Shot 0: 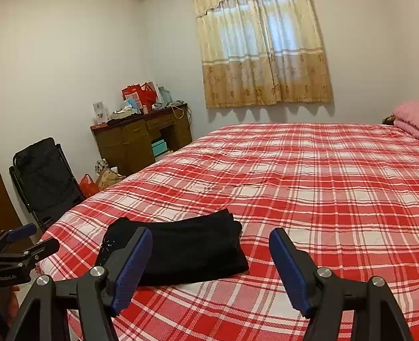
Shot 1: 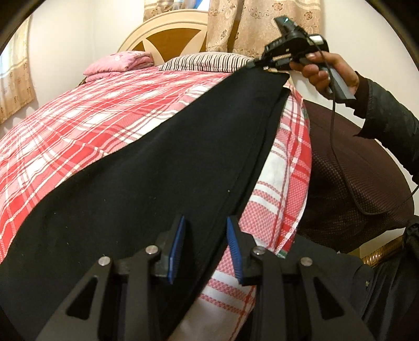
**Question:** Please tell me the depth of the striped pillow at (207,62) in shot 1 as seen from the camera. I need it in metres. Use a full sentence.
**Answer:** Relative to the camera, the striped pillow at (207,62) in shot 1 sits at a depth of 0.72 m.

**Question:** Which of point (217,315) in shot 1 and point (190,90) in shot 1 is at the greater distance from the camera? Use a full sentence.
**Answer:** Measured from the camera, the farther of point (217,315) in shot 1 and point (190,90) in shot 1 is point (190,90) in shot 1.

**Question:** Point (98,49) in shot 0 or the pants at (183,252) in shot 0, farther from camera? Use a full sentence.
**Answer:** As for point (98,49) in shot 0 and the pants at (183,252) in shot 0, the farther away is point (98,49) in shot 0.

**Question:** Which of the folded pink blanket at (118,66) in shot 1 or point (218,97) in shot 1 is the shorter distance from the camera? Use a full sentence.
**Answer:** Comparing the folded pink blanket at (118,66) in shot 1 and point (218,97) in shot 1, the smaller distance from the camera belongs to point (218,97) in shot 1.

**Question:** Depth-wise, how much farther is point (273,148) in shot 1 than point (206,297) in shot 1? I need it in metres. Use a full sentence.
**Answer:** The extra depth of point (273,148) in shot 1 over point (206,297) in shot 1 is 0.09 m.

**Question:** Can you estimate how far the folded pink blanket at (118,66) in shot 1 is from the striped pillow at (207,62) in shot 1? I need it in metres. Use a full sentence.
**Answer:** The real-world distance between the striped pillow at (207,62) in shot 1 and the folded pink blanket at (118,66) in shot 1 is approximately 0.70 m.

